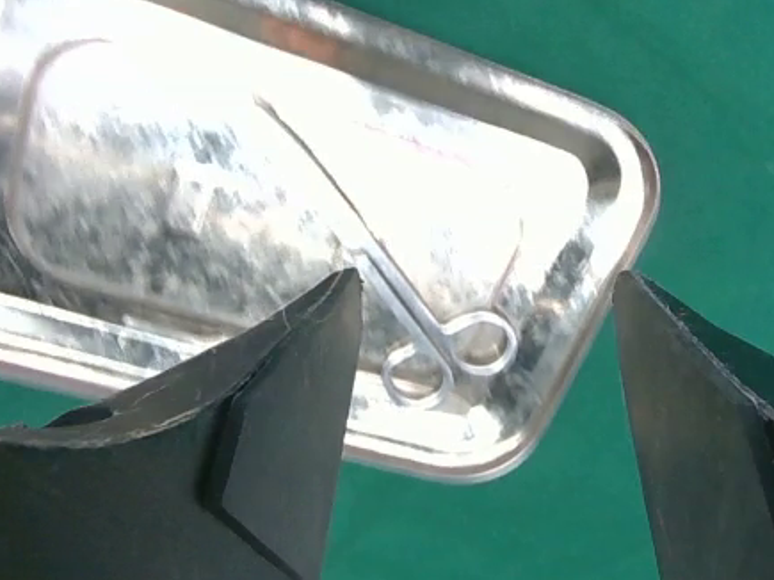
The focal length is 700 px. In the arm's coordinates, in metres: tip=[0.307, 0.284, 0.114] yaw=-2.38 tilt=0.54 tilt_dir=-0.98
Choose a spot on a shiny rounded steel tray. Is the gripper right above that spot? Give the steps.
Shiny rounded steel tray: at (164, 137)
Where the gripper would land: (461, 158)
Error right in the image ≈ -0.098 m
Error up in the image ≈ 0.010 m
Image right, in the arm's axes = (cos(yaw), sin(yaw)) = (cos(-2.38), sin(-2.38)) = (-0.724, -0.690)
Image up, in the arm's axes = (-sin(yaw), cos(yaw)) = (0.690, -0.724)
Move = error right × image right + error up × image up = -0.098 × (-0.724, -0.690) + 0.010 × (0.690, -0.724) = (0.078, 0.060) m
Target = tip + move = (0.307, 0.284) + (0.078, 0.060) = (0.385, 0.344) m
Distance to move = √(0.078² + 0.060²) = 0.098 m
Lined up (within 0.02 m)? 0.098 ≥ 0.02, so no
